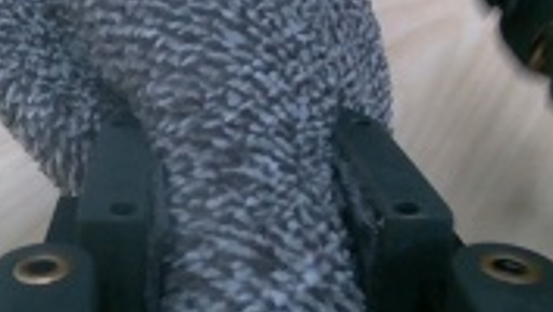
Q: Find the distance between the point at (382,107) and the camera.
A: The distance from the camera to the point at (382,107) is 12.0 cm.
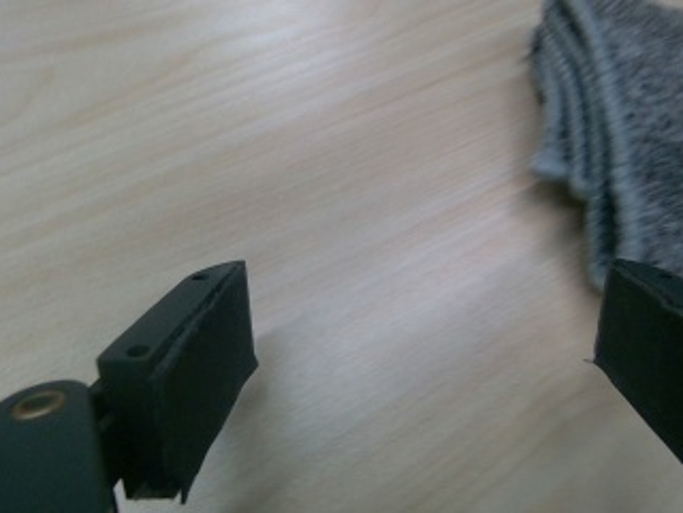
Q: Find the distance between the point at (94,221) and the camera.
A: The distance from the camera to the point at (94,221) is 13.4 cm.
